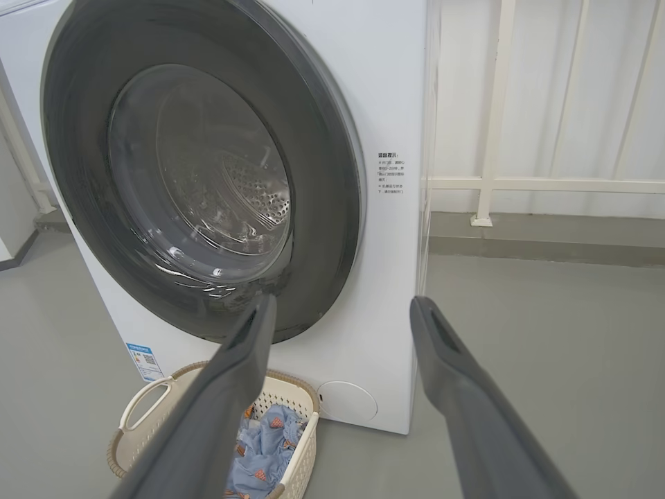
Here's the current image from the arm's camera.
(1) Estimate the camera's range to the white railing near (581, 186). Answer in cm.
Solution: 102.7 cm
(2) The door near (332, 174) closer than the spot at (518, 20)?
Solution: yes
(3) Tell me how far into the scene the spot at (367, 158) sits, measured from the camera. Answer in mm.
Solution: 378 mm
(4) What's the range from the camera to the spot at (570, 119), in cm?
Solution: 101.9 cm
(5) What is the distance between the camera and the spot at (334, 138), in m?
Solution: 0.326 m
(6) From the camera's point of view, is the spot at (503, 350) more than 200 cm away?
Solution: no
